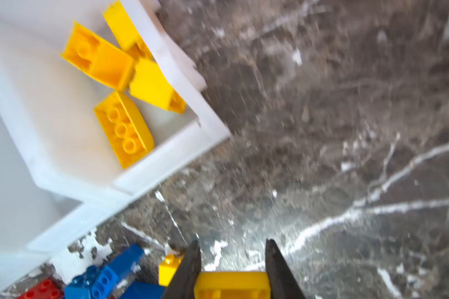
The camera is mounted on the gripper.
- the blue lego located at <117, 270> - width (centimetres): 1.9
